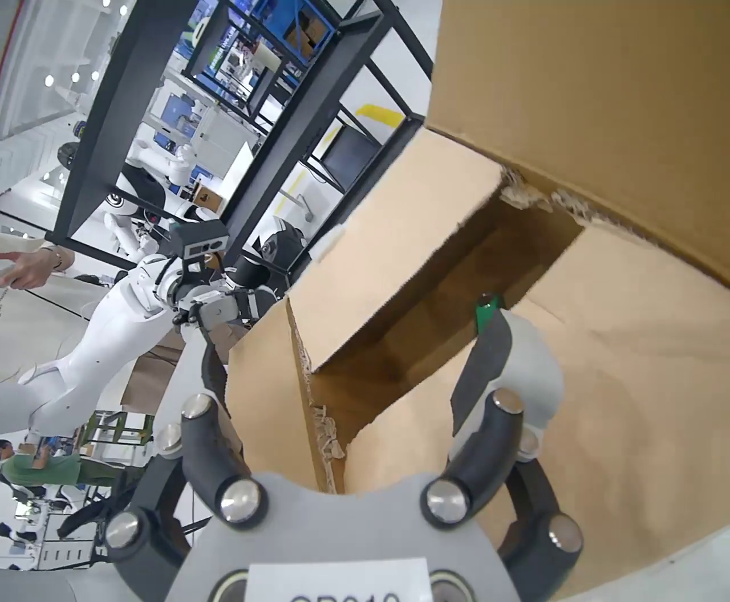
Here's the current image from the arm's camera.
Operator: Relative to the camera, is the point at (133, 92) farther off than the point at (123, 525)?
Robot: yes
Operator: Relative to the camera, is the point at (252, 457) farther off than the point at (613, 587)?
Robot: yes
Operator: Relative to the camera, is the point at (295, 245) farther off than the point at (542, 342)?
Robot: yes
